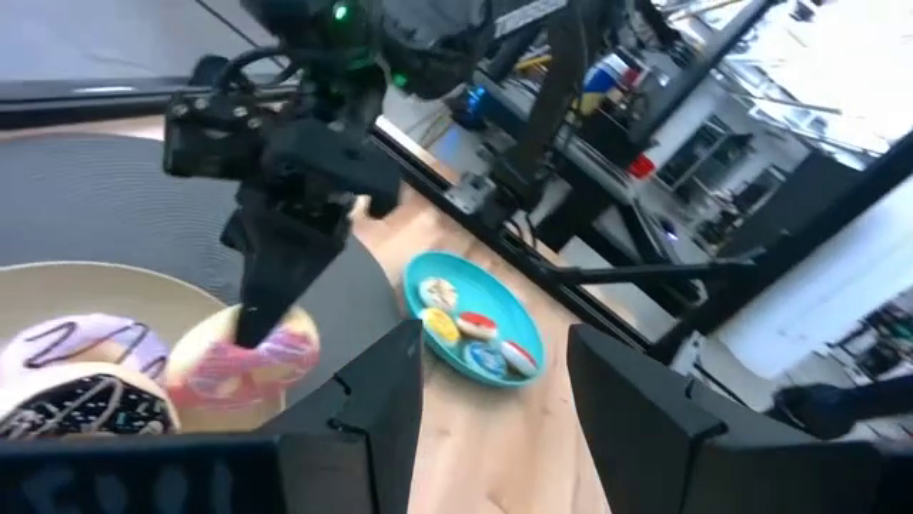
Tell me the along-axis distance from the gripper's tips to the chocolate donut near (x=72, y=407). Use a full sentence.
Measured along the approach axis, the fingertips are short of the chocolate donut near (x=72, y=407) by 8.0 cm.
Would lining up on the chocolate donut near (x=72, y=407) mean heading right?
no
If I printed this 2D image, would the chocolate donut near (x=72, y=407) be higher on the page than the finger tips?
No.
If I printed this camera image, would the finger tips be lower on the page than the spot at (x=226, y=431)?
No.
